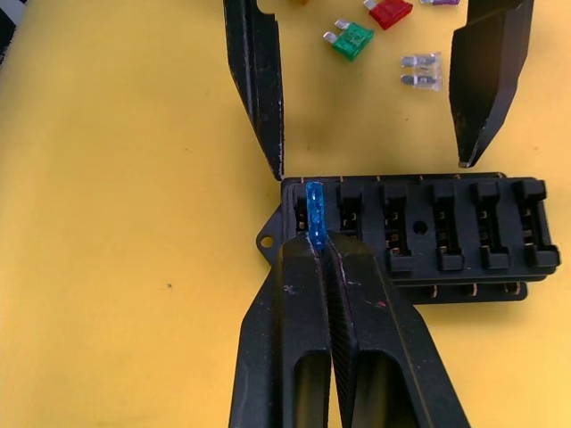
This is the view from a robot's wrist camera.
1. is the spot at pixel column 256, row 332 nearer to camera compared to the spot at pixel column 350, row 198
yes
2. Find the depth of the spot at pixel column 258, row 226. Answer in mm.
Somewhere near 145 mm.
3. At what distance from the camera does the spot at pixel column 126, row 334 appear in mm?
Looks like 136 mm.
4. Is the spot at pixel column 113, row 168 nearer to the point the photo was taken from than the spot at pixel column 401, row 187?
no
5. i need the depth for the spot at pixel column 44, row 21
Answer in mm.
About 179 mm.
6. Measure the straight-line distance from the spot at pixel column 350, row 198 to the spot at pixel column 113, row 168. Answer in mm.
roughly 105 mm
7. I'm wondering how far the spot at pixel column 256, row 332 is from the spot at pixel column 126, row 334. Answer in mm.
Roughly 96 mm.
